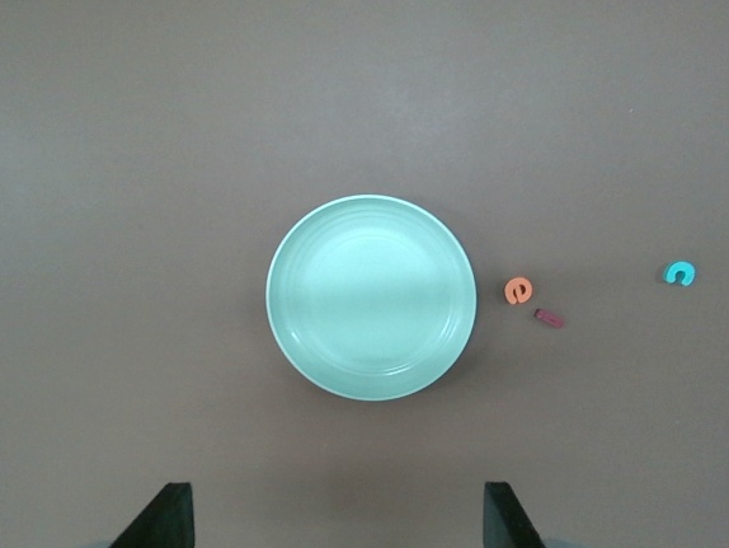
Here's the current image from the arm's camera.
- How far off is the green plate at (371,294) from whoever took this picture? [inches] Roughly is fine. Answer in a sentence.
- The estimated depth of the green plate at (371,294) from the camera is 19in.
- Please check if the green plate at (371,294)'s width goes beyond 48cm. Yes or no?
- no
